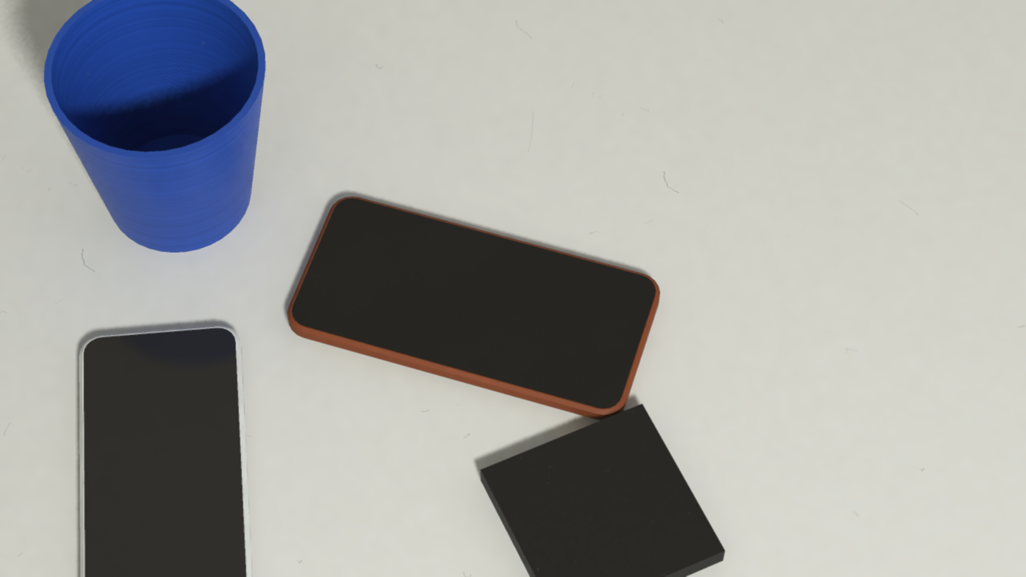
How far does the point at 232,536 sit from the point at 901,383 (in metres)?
0.289

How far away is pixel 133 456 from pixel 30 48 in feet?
0.744

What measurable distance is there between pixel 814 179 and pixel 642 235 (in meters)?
0.084

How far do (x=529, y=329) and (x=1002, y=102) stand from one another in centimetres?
25.3

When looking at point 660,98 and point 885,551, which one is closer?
point 885,551

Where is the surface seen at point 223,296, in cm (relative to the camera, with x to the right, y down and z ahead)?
(-12.5, 0.4, 100.3)

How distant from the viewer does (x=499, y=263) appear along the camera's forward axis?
3.294 ft

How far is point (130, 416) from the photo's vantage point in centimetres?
96.2

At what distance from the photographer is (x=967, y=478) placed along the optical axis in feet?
3.152

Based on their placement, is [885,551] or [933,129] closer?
[885,551]

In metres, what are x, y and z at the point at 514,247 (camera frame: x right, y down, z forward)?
(0.000, -0.018, 1.008)

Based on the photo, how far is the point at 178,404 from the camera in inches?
38.01

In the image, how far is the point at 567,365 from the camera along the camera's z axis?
97.8 centimetres

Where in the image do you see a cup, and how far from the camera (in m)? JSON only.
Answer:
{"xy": [162, 105], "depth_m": 1.027}

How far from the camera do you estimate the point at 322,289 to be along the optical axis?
3.267ft

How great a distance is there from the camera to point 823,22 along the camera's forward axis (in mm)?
1086

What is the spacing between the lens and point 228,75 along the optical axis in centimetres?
100.1
